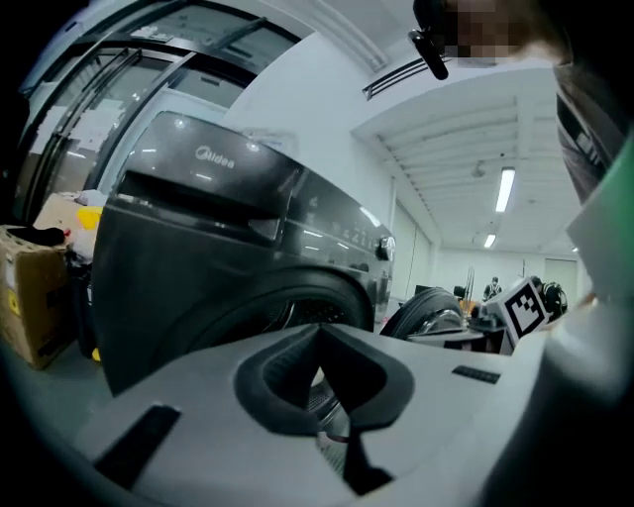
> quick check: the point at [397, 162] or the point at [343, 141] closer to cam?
point at [343, 141]
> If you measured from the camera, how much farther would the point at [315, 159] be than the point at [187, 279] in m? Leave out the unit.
1.11
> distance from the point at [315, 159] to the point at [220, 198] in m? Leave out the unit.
1.35
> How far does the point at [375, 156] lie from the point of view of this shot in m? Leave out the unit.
1.87
